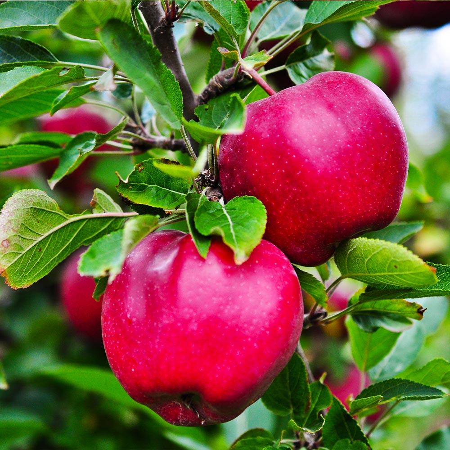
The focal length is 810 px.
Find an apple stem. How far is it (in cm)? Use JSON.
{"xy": [260, 81], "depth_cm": 34.5}
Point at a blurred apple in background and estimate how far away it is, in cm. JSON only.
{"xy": [80, 299], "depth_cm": 63.4}
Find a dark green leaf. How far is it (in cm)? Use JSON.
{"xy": [382, 263], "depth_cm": 32.8}
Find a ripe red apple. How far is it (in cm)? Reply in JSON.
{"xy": [200, 327], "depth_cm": 30.2}
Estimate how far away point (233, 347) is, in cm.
30.4
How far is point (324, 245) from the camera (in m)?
0.34
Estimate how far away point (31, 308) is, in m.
0.72
